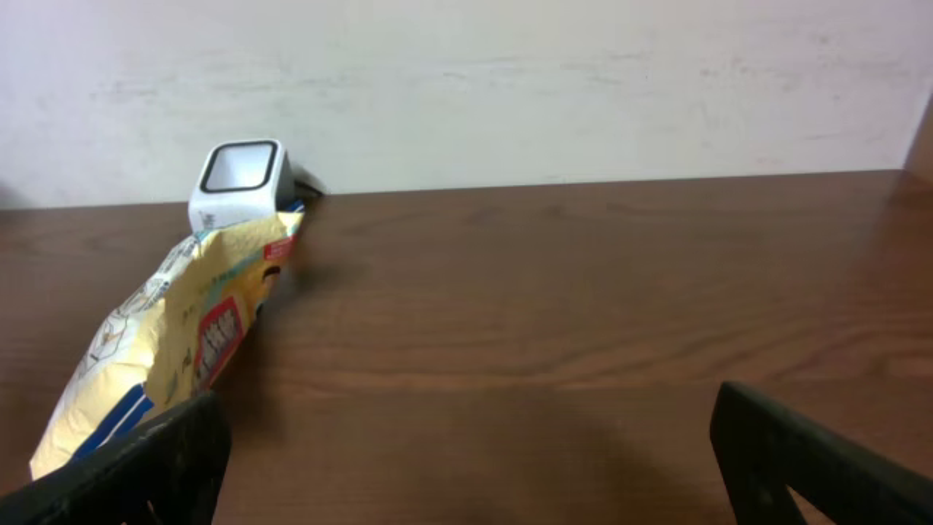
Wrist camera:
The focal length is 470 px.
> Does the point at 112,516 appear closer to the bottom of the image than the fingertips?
Yes.
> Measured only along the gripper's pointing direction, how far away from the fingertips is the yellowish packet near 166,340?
129 millimeters ahead.
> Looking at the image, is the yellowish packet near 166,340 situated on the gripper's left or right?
I'd say left.
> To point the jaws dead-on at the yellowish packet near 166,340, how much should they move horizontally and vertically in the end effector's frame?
Move the gripper 152 millimeters to the left and 66 millimeters down.
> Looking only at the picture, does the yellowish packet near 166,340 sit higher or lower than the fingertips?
The yellowish packet near 166,340 is higher in the picture.
